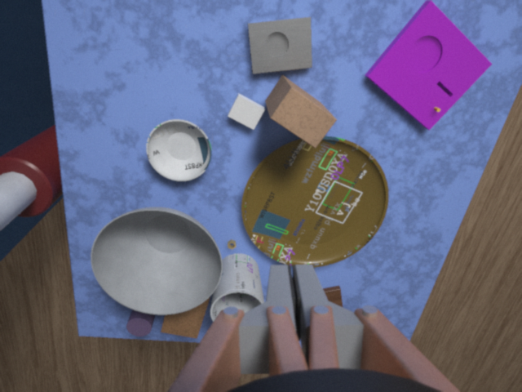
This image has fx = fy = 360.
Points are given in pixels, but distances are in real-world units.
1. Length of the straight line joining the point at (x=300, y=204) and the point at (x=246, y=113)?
162 mm
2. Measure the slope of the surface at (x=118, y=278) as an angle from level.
62°
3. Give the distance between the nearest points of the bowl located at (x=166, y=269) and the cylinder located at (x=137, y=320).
85 mm
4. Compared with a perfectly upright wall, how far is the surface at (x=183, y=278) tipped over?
35°
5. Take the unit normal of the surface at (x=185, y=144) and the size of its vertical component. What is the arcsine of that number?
90°
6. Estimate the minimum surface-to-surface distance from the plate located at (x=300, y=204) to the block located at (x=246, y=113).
40 mm
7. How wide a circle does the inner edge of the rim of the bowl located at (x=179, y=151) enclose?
81 mm
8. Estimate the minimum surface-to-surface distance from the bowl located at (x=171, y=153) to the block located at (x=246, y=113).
37 mm
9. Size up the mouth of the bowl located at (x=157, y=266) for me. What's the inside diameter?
169 mm
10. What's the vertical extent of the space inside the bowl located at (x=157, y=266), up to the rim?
79 mm
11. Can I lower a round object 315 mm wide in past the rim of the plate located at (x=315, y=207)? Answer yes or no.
no
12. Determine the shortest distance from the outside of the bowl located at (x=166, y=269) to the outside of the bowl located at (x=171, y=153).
39 mm
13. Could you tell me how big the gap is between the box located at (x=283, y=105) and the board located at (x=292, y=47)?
6 mm
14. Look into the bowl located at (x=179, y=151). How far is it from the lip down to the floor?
20 mm
